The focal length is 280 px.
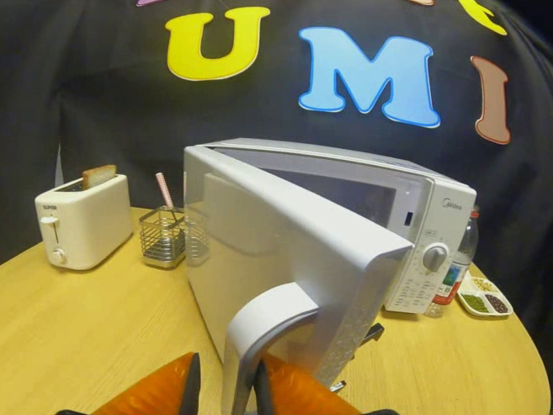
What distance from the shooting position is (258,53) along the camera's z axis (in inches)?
24.54

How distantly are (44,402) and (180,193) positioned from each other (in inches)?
27.09

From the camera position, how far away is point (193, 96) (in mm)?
678

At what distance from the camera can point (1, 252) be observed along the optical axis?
0.538 m

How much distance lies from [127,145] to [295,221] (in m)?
0.792

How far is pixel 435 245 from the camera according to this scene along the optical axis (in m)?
0.332

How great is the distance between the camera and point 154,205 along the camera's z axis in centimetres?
78.7

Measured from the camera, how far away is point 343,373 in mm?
266

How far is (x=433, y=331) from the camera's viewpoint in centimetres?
34.1

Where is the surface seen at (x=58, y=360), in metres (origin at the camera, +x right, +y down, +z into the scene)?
(-0.273, 0.217, 0.214)

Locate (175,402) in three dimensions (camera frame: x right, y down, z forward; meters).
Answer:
(-0.035, 0.084, 0.074)

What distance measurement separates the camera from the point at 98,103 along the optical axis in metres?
0.702

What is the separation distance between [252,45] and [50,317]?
821 millimetres

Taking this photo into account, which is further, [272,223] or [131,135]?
[131,135]

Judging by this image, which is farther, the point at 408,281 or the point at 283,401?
the point at 408,281

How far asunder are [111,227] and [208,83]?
1.618ft

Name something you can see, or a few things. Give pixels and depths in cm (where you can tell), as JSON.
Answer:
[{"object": "white toaster", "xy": [82, 224], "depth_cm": 39.6}, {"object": "wooden table", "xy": [61, 329], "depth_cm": 26.8}, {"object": "wire basket", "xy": [164, 238]}, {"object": "bottle", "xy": [461, 258], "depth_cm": 35.4}, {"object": "small divided dish", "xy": [486, 300]}, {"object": "white microwave", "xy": [428, 211], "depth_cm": 32.0}]

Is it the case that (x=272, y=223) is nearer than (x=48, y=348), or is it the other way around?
(x=272, y=223)
